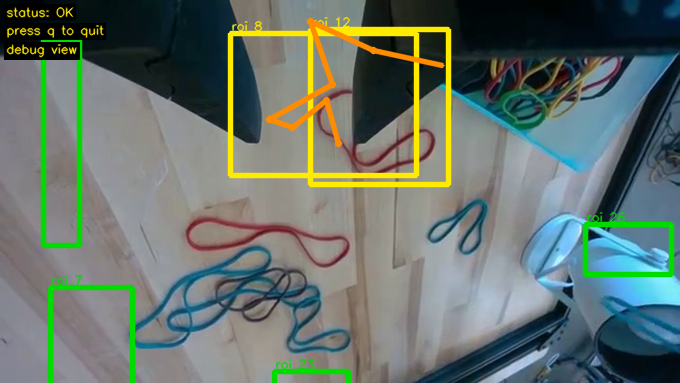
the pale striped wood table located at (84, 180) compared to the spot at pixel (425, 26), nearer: the spot at pixel (425, 26)
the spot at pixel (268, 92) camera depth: 23.1 centimetres
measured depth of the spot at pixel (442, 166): 33.4 centimetres
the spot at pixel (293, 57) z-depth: 22.8 centimetres
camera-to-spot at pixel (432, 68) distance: 6.1 centimetres
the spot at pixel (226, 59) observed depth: 8.1 centimetres
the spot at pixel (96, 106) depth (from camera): 19.6 centimetres
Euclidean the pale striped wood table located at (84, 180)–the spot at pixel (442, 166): 28.7 centimetres
